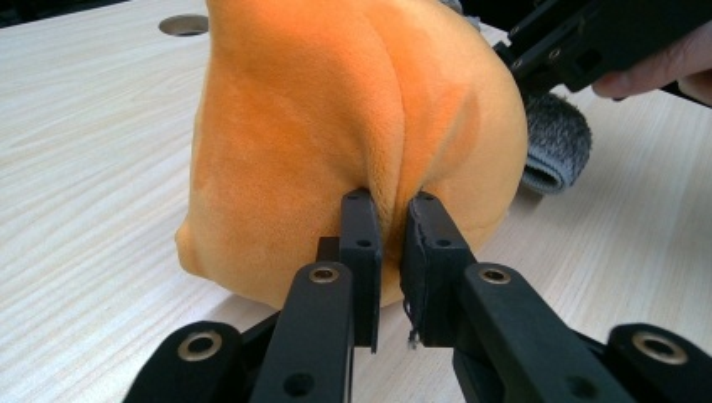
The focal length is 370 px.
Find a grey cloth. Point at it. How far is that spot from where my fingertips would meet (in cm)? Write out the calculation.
Where the fingertips would meet: at (387, 225), depth ≈ 11.4 cm
Grey cloth: at (554, 146), depth ≈ 17.9 cm
Forward = object depth - fingertip depth = 17.9 - 11.4 = 6.5 cm
Right of the fingertips ≈ 8.9 cm
Down from the fingertips ≈ -3.5 cm
Distance = sqrt(forward^2 + right^2 + down^2) = sqrt(6.5^2 + 8.9^2 + (-3.5)^2) = 11.6 cm
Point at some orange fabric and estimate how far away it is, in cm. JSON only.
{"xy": [392, 190], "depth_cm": 9.3}
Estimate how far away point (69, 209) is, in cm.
18.9
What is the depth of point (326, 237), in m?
0.093
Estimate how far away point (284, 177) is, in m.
0.098
